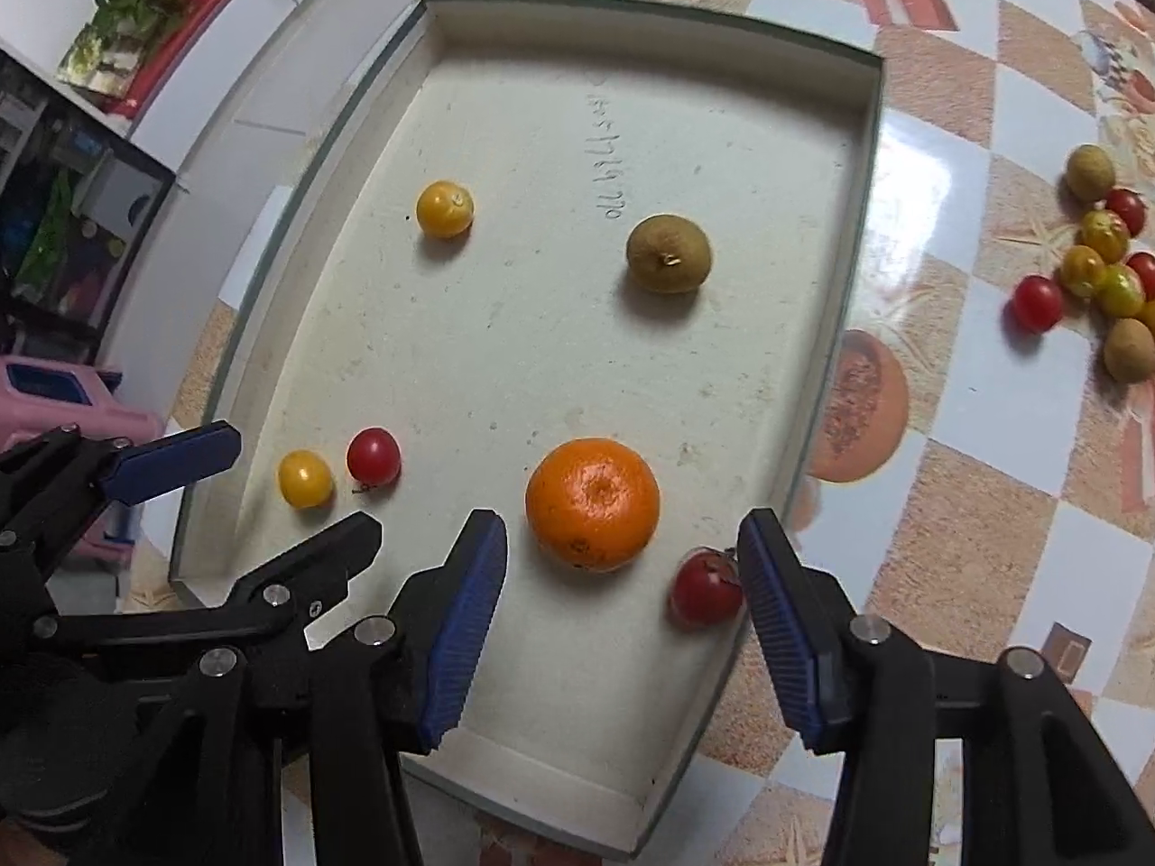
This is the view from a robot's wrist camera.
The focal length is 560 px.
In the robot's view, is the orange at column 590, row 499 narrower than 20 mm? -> no
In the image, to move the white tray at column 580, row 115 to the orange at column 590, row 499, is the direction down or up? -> down
